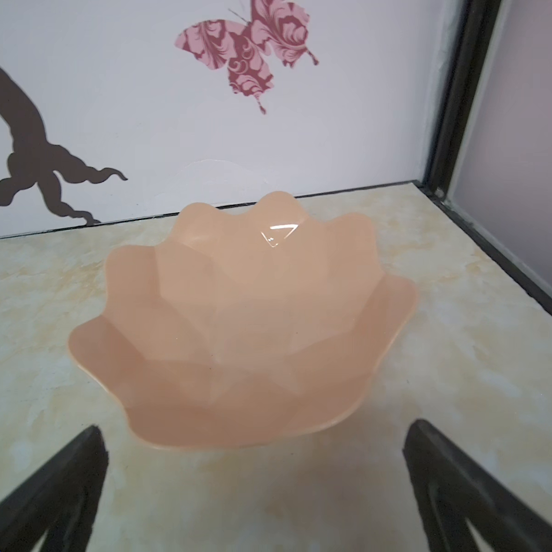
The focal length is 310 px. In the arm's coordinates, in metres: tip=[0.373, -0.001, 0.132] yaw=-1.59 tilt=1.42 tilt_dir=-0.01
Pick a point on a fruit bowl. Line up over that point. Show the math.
Fruit bowl: at (246, 325)
Where the gripper would land: below the image
Gap right in the image ≈ -0.025 m
Gap up in the image ≈ 0.167 m
Image right, in the arm's axes = (cos(yaw), sin(yaw)) = (cos(-1.59), sin(-1.59)) = (-0.019, -1.000)
Image up, in the arm's axes = (-sin(yaw), cos(yaw)) = (1.000, -0.019)
Move = gap right * image right + gap up * image up = -0.025 * (-0.019, -1.000) + 0.167 * (1.000, -0.019) = (0.167, 0.022) m
New position = tip + move = (0.373, -0.001) + (0.167, 0.022) = (0.540, 0.021) m
Length of the move = sqrt(0.167^2 + 0.022^2) = 0.168 m
Already lined up (within 0.02 m)? 0.168 >= 0.02, so no
